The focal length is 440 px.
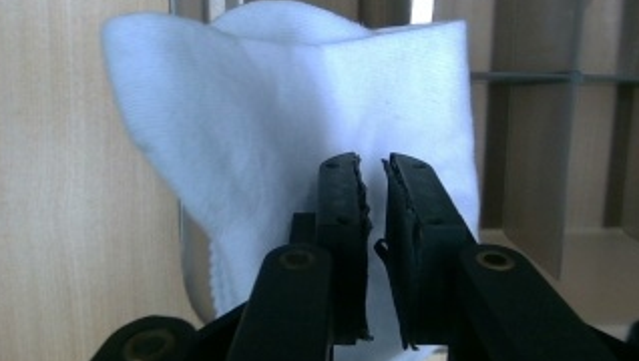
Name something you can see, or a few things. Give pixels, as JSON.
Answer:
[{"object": "white sock", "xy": [250, 113]}]

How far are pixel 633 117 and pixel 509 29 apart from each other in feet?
0.236

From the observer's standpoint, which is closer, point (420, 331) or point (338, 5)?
point (420, 331)

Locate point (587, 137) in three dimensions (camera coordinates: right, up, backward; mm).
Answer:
(126, 20, -199)

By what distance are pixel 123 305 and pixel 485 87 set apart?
0.198 metres

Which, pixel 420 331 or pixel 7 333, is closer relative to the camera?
pixel 420 331

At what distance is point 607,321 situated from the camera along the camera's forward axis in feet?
0.379

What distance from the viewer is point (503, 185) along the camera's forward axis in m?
0.201

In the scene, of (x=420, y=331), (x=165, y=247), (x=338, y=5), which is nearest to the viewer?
(x=420, y=331)

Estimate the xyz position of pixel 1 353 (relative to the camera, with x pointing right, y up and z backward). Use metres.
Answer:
(-0.153, -0.083, -0.218)

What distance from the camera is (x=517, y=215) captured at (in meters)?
0.191

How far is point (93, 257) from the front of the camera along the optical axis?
20.9cm

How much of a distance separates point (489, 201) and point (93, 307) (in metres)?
0.194

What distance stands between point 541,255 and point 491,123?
0.062 metres

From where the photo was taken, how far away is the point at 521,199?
187 millimetres

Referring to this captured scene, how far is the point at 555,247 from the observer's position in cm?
15.9

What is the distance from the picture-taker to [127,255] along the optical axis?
8.22 inches

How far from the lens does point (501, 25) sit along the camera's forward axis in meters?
0.188
